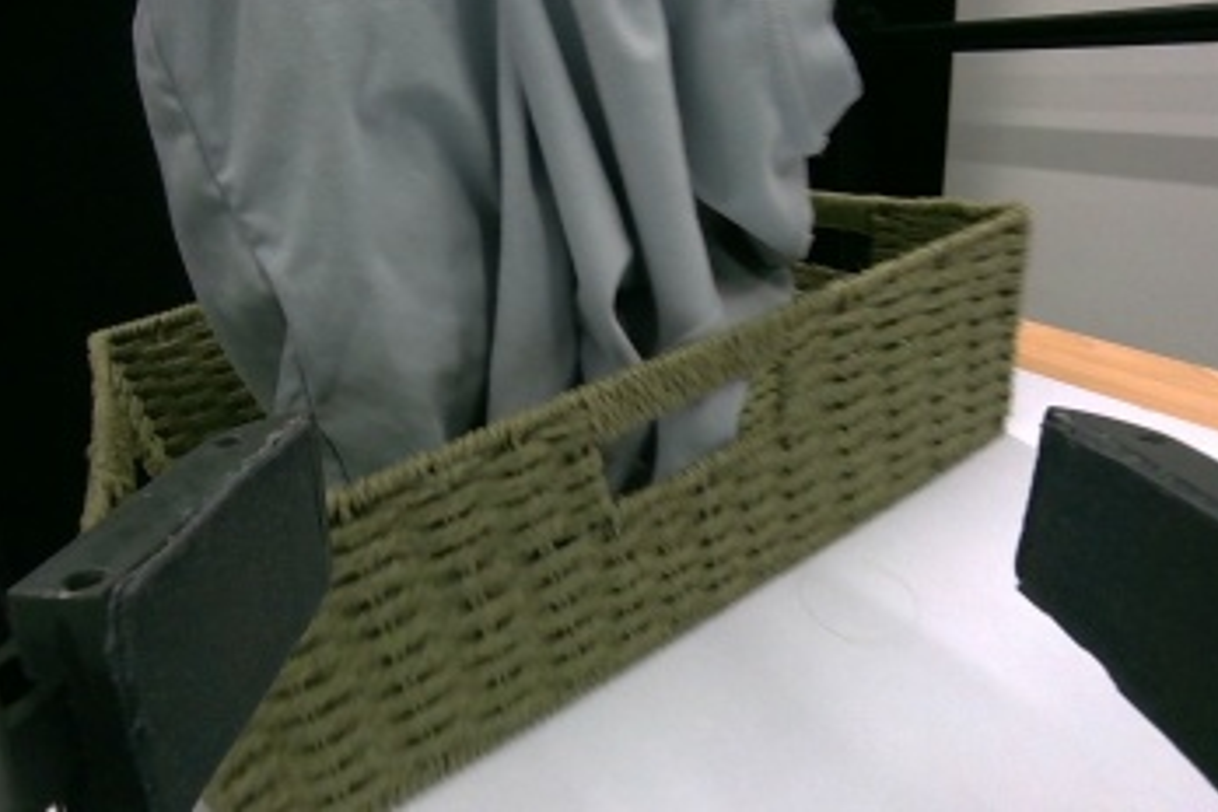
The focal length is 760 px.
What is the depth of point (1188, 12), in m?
0.93
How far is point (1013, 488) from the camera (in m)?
0.35
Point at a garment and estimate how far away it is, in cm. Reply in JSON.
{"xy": [481, 155], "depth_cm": 23.2}
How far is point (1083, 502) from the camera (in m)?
0.09
